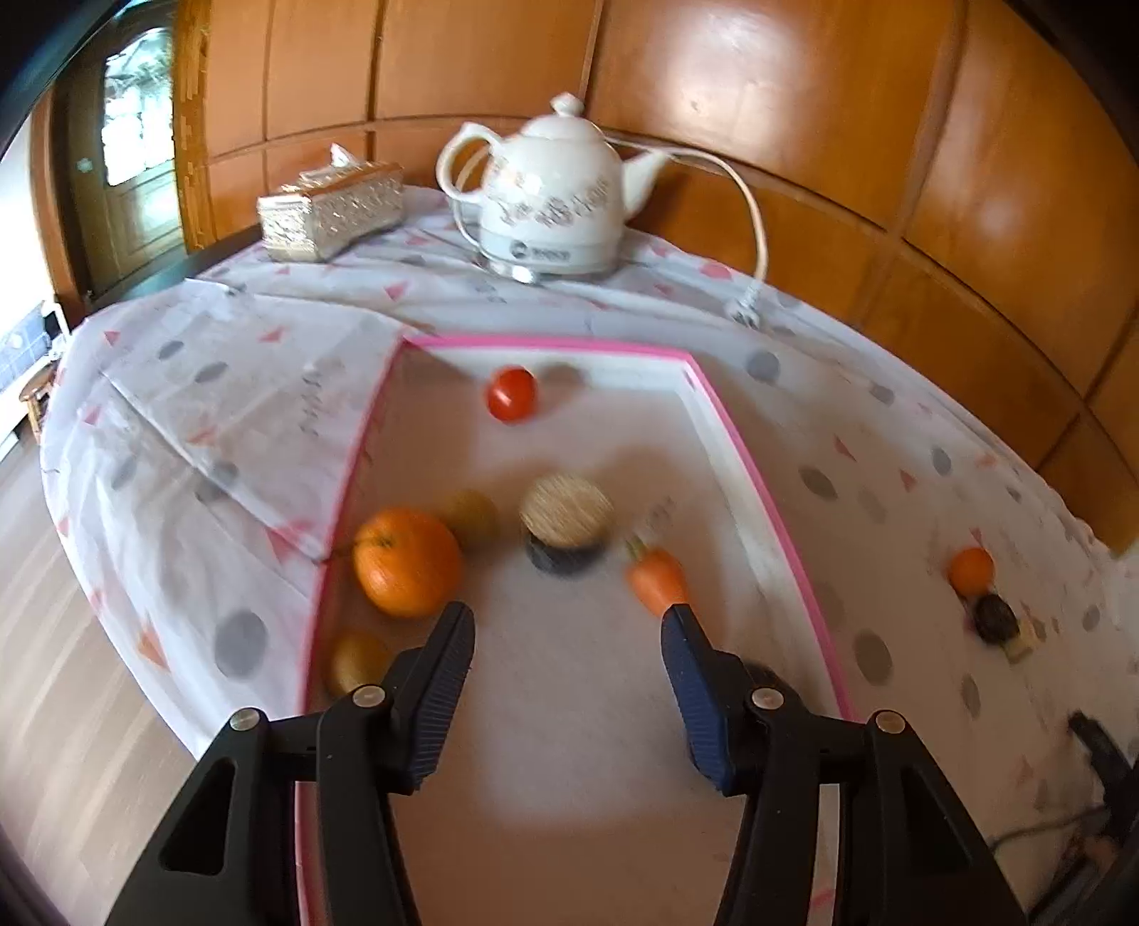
Q: Tell me if the kettle is up or down from the orange located at (405, 554) in this photo.
A: up
Q: in the picture, is the kettle down or up relative to the red tomato located at (512, 393)?
A: up
Q: Okay, so there's the orange located at (405, 554). Is the kettle closer to the camera than that, or farther?
A: farther
Q: Please say whether the red tomato located at (512, 393) is too wide for gripper fingers that open to 1.7 centimeters. (yes/no)
A: yes
Q: If the red tomato located at (512, 393) were pushed to the orange located at (405, 554), would it move closer to the viewer or farther from the viewer?
A: closer
